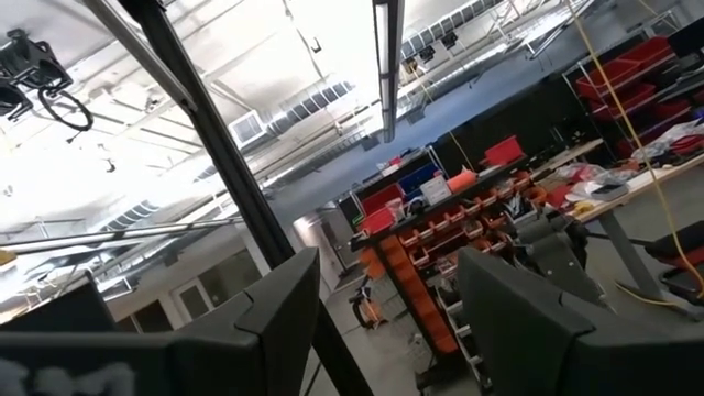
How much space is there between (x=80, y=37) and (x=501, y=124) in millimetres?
4375

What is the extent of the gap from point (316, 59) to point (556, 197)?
261.3 cm

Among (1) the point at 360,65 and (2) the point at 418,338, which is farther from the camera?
(1) the point at 360,65

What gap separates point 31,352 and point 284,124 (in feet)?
13.501

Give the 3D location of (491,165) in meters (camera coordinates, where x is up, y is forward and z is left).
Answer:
(0.216, 2.224, -0.859)

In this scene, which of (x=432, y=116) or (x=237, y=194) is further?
(x=432, y=116)

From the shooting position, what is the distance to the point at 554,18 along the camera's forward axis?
4.624 m

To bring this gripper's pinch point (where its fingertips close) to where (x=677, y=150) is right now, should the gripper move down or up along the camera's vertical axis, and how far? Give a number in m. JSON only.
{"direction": "up", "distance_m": 0.306}

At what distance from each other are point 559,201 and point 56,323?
2.835m

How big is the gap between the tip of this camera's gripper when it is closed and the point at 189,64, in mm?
564

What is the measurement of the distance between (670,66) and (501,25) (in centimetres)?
190.8

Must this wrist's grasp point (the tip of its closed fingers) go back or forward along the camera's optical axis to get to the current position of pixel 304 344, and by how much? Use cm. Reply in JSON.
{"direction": "back", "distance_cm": 2.3}

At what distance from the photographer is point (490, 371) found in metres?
0.086

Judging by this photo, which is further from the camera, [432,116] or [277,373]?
[432,116]

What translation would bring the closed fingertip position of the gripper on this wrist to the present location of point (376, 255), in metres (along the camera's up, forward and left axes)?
(-0.372, 2.409, -0.154)

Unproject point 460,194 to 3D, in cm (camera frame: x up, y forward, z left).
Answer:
(3.5, 207.1, -62.0)

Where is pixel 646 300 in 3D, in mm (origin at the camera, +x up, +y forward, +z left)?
(-612, 2152, -1780)

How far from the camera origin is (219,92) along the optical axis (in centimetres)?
334.7

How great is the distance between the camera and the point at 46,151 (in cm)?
281.5

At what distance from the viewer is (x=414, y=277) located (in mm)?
2359

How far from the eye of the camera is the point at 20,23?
188.8cm

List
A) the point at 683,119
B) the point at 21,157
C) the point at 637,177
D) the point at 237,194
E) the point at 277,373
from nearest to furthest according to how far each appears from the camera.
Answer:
the point at 277,373 → the point at 237,194 → the point at 637,177 → the point at 21,157 → the point at 683,119

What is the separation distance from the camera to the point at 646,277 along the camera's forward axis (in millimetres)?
2153

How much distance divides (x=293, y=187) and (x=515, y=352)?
5.183 metres

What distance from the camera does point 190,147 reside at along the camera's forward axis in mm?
3920

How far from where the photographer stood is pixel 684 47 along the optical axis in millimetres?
3757

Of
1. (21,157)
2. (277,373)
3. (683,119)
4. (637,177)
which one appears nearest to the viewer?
(277,373)
